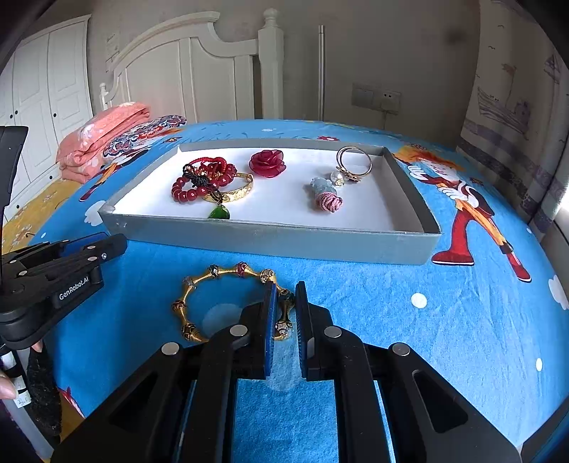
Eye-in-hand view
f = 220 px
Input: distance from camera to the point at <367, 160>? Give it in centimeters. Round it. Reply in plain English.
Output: The point at <367, 160> lies at roughly 26cm from the camera.
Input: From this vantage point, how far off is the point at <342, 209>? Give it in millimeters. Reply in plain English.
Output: The camera sees the point at <342, 209> at a depth of 196mm.
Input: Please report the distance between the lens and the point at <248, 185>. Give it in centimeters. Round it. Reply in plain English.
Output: Seen from the camera, the point at <248, 185> lies at a depth of 21cm.
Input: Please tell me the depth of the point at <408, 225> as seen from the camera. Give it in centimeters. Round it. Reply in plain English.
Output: From the lens, the point at <408, 225> is about 17cm away.
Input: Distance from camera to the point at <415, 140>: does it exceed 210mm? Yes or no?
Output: yes
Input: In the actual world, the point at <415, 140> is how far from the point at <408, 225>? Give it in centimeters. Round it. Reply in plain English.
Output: The estimated distance from the point at <408, 225> to the point at <415, 140> is 38cm.
